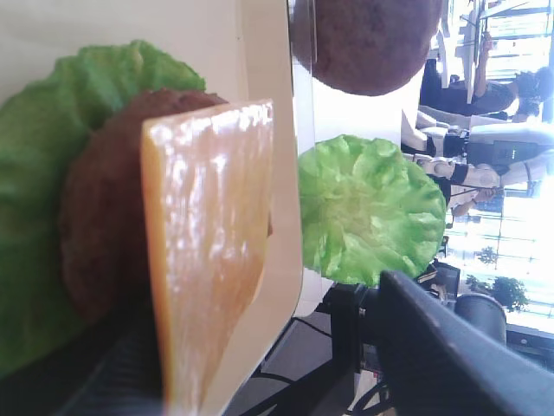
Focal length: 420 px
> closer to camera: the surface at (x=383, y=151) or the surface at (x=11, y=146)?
The surface at (x=11, y=146)
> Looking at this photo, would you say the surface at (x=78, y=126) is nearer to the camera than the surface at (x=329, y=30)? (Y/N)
Y
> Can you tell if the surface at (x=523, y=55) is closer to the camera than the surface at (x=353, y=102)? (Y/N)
N
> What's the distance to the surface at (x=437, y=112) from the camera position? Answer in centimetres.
225.1 centimeters
